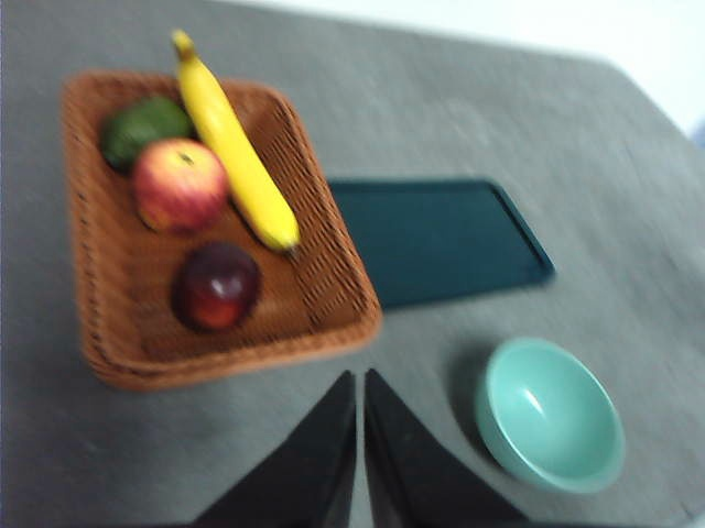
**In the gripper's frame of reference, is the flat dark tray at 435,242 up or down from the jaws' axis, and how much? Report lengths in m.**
0.094 metres down

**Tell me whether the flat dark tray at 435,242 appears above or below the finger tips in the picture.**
above

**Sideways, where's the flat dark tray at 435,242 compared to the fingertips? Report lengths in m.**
0.079 metres to the right

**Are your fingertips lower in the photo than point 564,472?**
no

